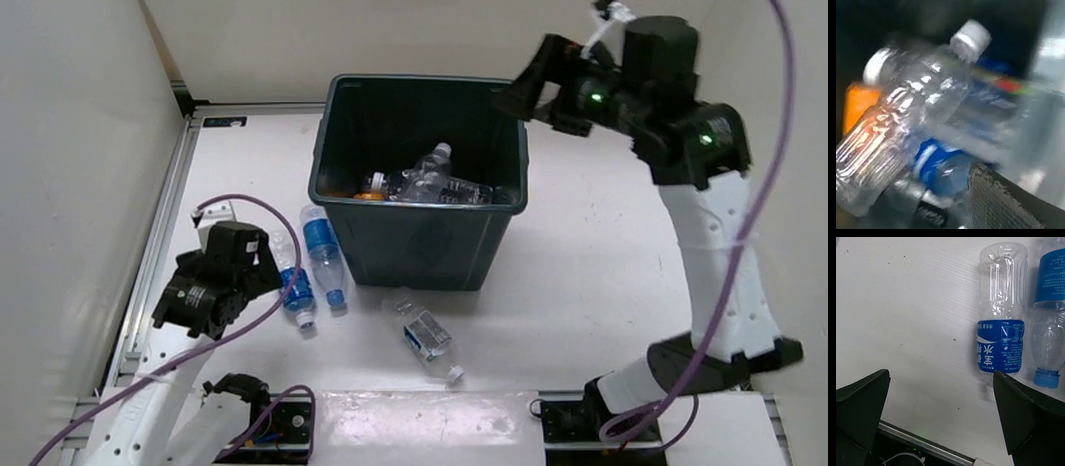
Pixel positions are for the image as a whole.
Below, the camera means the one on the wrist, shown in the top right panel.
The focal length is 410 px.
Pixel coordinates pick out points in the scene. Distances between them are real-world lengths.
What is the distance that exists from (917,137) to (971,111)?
64mm

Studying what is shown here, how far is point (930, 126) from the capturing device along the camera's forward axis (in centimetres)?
45.7

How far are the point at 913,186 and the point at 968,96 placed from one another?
0.448 ft

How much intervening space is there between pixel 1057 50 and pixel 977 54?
182 mm

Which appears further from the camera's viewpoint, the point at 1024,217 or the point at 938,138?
the point at 938,138

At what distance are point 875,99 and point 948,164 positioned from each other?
113 mm

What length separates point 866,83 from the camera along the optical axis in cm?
50.2

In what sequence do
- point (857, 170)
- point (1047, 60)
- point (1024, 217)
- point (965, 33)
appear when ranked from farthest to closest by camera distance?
point (857, 170), point (965, 33), point (1047, 60), point (1024, 217)

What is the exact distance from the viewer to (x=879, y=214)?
1.536ft

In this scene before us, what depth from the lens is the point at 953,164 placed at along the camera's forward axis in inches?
18.30

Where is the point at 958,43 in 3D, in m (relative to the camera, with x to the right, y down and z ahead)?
(0.006, -0.067, 0.402)

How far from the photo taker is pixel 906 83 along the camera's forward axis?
45.7 centimetres

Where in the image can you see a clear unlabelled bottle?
(900, 118)

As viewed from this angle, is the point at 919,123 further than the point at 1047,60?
Yes

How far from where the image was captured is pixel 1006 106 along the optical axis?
45.2 cm

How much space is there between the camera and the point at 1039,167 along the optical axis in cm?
22.8

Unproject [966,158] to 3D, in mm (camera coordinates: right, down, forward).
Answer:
(16, 49, 463)

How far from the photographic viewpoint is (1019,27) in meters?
0.402
